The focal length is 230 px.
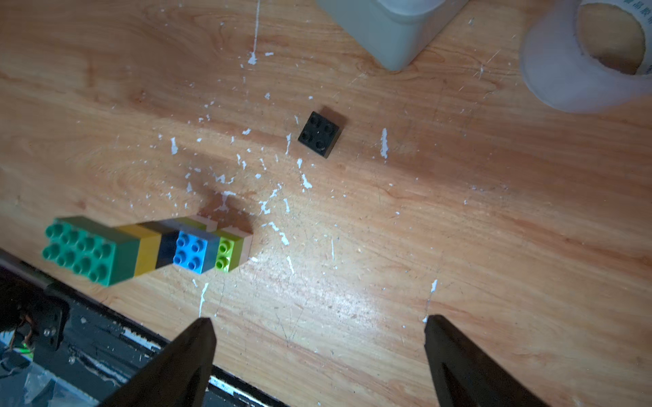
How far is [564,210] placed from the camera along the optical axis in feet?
0.65

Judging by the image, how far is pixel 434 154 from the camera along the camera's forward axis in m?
0.22

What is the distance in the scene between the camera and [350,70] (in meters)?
0.24

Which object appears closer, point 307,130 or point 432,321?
point 432,321

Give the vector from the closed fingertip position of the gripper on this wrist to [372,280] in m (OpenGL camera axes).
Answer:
(0.054, -0.029, -0.142)

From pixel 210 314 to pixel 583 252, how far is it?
38.4 centimetres

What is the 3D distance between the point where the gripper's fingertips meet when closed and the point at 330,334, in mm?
178

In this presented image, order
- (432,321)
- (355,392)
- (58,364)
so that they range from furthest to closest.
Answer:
(58,364)
(355,392)
(432,321)

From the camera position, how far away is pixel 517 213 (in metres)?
0.21

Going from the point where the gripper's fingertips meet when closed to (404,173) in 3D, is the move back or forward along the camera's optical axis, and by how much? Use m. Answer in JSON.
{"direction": "forward", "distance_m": 0.132}

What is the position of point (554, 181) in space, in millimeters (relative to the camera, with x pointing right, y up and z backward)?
(207, 14, -200)

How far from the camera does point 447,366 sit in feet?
0.28

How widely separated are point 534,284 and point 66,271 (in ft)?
1.91

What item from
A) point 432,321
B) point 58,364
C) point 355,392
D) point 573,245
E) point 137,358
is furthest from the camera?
point 58,364

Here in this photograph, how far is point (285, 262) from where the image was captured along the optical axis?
25.8cm

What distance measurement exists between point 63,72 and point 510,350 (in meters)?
0.63

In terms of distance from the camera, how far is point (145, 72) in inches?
11.56

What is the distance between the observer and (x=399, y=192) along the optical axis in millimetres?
229

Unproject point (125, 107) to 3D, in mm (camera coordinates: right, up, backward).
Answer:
(-257, 113, -303)

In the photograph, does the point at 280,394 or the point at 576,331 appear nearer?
the point at 576,331

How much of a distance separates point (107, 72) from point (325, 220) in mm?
350

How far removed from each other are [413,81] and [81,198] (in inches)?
17.97

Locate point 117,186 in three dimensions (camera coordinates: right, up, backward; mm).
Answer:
(-274, 15, -310)

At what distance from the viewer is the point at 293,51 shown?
24.9cm

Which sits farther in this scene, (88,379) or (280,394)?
(88,379)

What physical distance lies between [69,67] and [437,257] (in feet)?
1.75

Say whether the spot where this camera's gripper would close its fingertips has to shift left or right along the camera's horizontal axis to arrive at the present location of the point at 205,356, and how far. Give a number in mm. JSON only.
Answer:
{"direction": "left", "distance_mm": 46}
